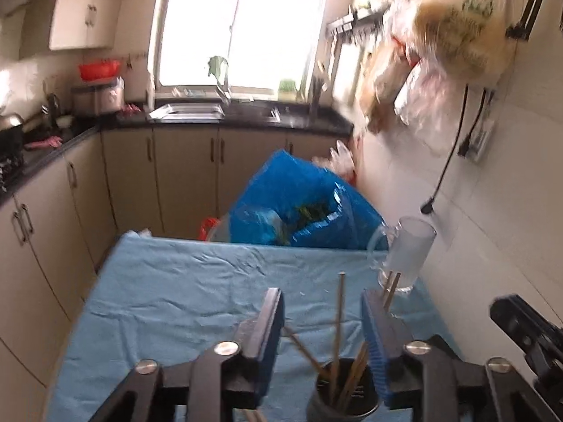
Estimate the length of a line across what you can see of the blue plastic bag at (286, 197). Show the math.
True size ≈ 39.0 cm
Endpoints: (241, 195), (369, 203)
Size in the image = √((369 − 241)² + (203 − 195)²) = 128 px
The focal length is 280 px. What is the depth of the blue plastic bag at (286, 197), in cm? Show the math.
Depth = focal length × true size / size in the image = 280 × 39.0 / 128 = 85.3 cm
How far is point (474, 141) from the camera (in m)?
0.57
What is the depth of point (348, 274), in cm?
59.2
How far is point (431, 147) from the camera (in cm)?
65.9
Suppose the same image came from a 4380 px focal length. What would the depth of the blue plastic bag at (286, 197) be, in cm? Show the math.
Depth = focal length × true size / size in the image = 4380 × 39.0 / 128 = 1334.5 cm
